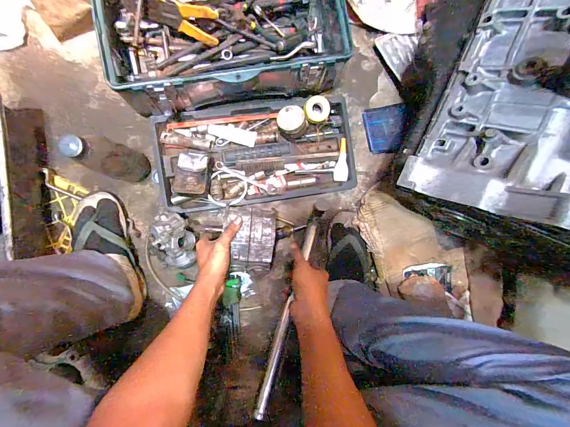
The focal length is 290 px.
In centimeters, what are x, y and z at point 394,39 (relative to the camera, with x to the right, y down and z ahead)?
(26.1, -41.7, 68.7)

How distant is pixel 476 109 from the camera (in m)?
0.438

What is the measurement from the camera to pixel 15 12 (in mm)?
595

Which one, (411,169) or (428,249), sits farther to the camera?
(428,249)

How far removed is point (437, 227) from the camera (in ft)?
2.253

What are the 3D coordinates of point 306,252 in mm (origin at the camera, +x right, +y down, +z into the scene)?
(40, 72, 532)

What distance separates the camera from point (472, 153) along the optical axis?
426 mm

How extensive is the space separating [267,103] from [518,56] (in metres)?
0.439

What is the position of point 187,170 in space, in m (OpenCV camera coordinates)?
(-0.202, -0.090, 0.598)

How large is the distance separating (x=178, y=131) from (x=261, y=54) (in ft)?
0.797

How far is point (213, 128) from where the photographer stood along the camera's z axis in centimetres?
61.6

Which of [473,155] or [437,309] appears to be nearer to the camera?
[473,155]

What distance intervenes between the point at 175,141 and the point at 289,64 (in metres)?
0.284

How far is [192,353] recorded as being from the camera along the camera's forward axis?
1.224ft

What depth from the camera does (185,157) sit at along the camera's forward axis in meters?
0.600

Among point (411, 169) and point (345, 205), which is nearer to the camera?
point (411, 169)

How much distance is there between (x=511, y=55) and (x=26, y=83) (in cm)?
90.2

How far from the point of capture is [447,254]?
68.3 cm

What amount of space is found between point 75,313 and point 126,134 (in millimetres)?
406

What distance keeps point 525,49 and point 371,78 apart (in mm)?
327

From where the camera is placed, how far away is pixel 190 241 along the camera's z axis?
57.8 cm
